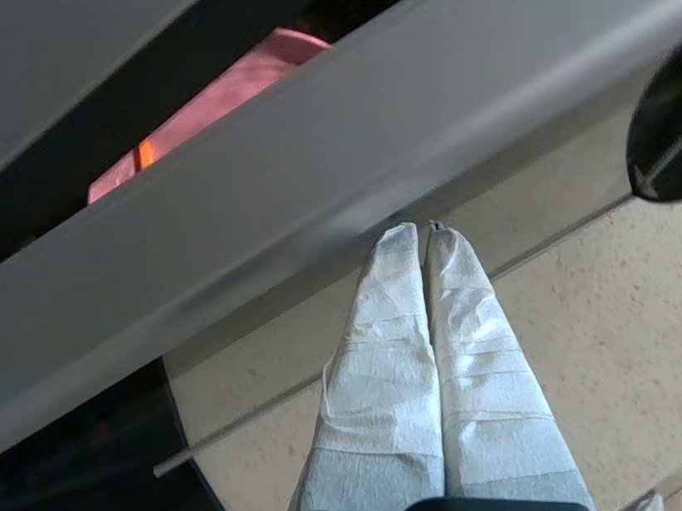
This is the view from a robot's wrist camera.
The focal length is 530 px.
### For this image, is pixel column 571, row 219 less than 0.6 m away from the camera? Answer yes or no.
yes

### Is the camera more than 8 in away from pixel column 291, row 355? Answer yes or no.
yes

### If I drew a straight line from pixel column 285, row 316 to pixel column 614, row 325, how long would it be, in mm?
about 205 mm

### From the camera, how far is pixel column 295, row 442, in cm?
about 34.2 cm

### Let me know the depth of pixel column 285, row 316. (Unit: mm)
about 355 mm

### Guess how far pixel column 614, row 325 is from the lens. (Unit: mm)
about 310 mm

